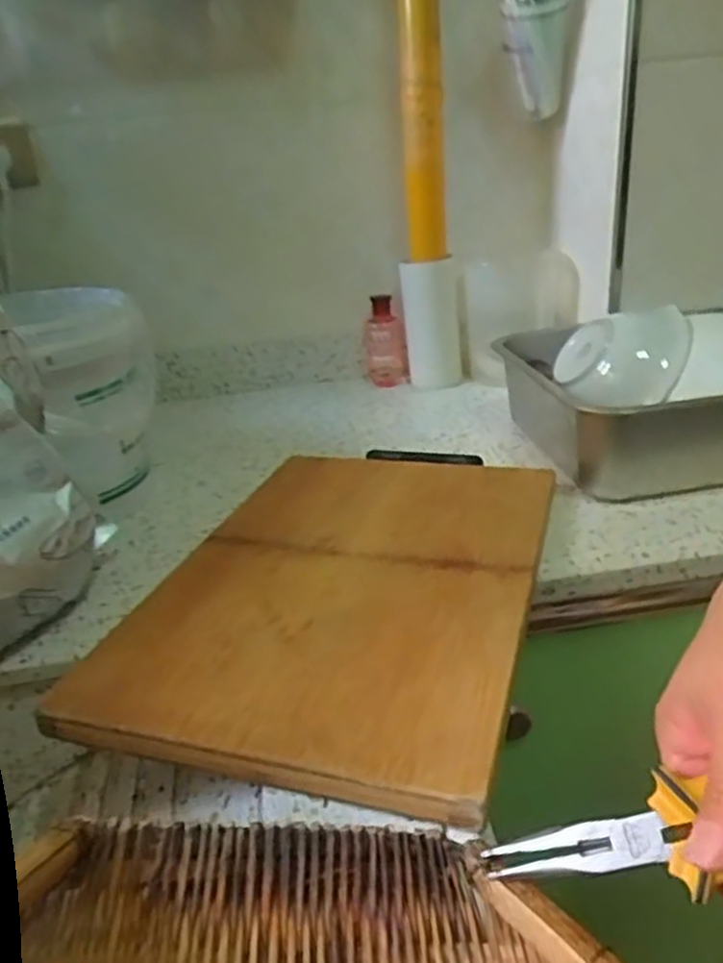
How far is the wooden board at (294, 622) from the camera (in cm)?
55.1
